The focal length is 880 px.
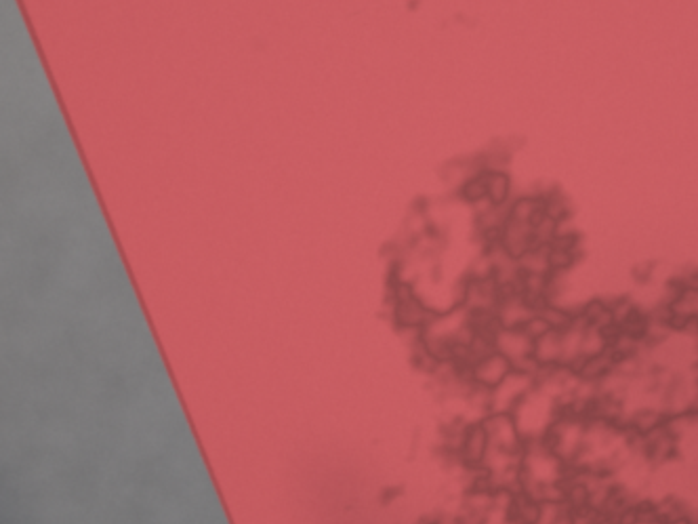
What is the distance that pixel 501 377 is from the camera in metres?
0.247

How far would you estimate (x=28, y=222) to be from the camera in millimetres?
1019

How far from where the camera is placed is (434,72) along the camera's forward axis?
0.214 metres

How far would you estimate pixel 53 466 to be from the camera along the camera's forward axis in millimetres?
1135

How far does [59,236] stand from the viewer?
1030 mm

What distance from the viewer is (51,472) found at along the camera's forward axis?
1.138 meters

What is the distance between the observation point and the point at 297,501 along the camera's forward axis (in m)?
0.252

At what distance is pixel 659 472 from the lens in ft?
0.882

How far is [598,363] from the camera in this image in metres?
0.251
